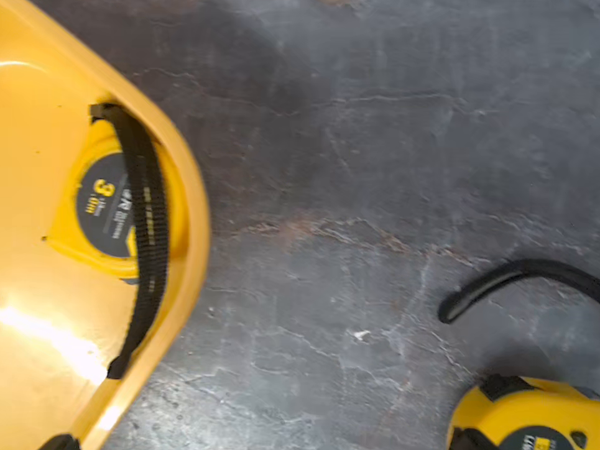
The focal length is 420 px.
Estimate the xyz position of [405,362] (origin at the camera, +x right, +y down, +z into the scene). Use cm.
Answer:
(4.8, 6.0, 20.0)

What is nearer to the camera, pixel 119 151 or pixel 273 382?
pixel 119 151

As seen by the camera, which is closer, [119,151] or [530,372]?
[119,151]

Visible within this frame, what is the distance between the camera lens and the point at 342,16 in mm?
195

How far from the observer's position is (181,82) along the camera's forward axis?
0.192 metres

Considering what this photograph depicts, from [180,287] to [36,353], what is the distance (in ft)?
0.355

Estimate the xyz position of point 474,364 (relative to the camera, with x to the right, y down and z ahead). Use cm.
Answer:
(8.0, 6.1, 20.1)

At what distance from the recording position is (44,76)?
0.189 metres

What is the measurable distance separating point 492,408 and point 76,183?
0.192 m

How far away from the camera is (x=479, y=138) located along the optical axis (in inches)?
7.80

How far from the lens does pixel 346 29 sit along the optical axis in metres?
0.195

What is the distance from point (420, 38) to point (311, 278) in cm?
11.3

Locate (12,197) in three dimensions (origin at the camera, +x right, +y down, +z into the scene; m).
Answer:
(-0.140, -0.012, 0.190)

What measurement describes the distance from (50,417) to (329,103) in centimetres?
19.5

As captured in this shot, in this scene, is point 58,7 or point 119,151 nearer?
point 119,151

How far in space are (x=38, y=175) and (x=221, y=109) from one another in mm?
93

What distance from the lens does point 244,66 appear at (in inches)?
7.62

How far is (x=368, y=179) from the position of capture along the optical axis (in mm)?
197

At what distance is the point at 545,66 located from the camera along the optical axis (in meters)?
0.199

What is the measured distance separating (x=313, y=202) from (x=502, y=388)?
0.356 ft

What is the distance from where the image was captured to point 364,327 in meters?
0.199
